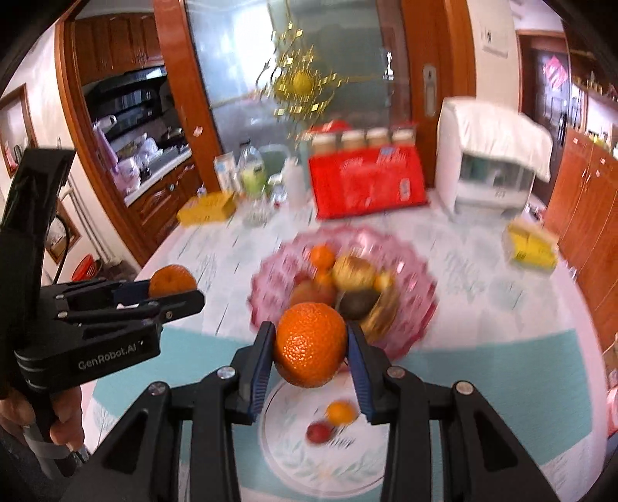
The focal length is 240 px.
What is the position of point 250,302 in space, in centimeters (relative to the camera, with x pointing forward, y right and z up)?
(33.3, -8.6, -5.4)

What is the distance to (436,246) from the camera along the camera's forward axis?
17.85 inches

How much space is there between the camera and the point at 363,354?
9.1 centimetres

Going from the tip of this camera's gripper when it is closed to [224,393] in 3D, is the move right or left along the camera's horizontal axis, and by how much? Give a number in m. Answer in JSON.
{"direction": "left", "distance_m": 0.031}

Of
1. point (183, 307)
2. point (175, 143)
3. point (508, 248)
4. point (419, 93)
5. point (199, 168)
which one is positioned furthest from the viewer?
point (175, 143)

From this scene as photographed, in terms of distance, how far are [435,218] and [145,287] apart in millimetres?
594

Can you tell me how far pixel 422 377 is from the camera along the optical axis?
10.97 inches

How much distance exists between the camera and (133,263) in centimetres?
122.7

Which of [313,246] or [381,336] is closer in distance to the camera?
[381,336]

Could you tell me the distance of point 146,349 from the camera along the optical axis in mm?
89

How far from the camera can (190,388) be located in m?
0.071

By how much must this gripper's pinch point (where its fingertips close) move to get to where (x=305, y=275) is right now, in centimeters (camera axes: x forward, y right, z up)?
(26.1, -0.9, 2.0)

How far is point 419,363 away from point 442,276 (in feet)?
0.599

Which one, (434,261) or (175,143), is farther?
(175,143)

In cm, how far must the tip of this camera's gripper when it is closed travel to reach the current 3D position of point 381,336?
19.9

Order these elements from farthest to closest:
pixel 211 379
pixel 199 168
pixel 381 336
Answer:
1. pixel 199 168
2. pixel 381 336
3. pixel 211 379

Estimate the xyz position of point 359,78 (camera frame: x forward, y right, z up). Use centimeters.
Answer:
(48.2, 13.3, 50.8)

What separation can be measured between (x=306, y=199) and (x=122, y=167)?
131.2cm

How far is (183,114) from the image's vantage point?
0.582m

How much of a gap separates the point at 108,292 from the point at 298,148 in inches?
26.90

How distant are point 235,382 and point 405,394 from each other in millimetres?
60

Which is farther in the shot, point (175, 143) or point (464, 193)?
point (175, 143)

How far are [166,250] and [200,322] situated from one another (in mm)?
327

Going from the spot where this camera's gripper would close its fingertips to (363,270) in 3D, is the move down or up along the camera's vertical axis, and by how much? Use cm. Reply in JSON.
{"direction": "up", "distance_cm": 2.9}

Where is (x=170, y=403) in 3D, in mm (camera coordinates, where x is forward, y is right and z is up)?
(63, -49, -49)

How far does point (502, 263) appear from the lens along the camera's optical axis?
387 millimetres

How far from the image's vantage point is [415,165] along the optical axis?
1.633 feet
